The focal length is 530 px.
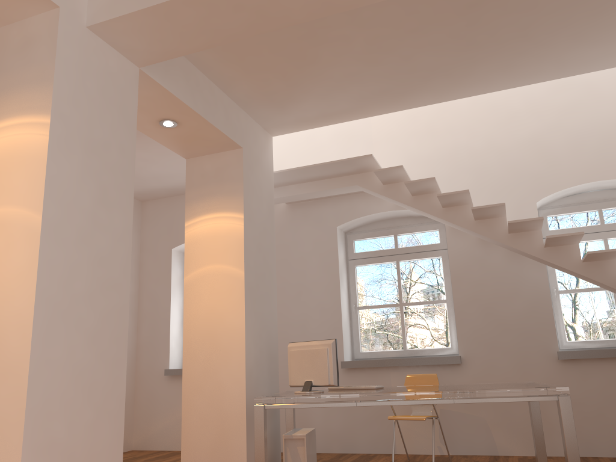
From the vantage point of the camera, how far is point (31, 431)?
2509mm

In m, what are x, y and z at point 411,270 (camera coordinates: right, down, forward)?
(1.61, 0.61, 8.28)

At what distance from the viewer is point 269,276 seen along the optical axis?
5.25 metres

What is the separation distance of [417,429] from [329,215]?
2.68 meters

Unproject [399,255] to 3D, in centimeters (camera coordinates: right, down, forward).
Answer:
(113, 30, 659)

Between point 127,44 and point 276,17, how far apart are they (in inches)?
38.8

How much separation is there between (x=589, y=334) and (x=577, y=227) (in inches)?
82.3

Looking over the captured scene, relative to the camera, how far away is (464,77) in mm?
4745

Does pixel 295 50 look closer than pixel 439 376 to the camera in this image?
Yes

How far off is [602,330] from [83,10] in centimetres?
715

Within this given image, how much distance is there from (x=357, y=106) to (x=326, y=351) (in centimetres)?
237

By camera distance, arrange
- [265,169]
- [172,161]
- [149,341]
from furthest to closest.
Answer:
[149,341]
[172,161]
[265,169]

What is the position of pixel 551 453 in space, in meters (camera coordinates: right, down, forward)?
(2.40, 2.20, 5.27)

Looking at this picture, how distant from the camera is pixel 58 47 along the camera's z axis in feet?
9.77

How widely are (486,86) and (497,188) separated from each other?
1.47m

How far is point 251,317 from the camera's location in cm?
478

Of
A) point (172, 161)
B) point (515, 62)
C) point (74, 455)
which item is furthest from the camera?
point (172, 161)

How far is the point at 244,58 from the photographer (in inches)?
170

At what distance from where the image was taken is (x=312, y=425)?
618 cm

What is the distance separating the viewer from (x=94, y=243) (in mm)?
3055

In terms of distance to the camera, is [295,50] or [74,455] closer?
[74,455]

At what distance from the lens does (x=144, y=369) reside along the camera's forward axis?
7.16 metres

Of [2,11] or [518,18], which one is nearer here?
[2,11]
